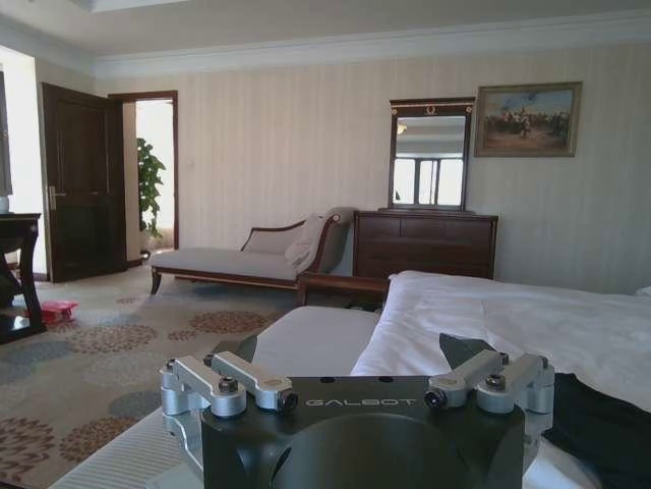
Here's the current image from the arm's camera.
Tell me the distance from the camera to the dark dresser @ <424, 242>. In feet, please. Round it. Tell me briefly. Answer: 11 feet.
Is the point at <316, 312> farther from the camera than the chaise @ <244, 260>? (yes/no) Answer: No.
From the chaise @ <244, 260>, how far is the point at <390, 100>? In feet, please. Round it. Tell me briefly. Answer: ~6 feet
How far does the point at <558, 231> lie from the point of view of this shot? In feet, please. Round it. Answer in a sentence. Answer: The point at <558, 231> sits about 11 feet away.
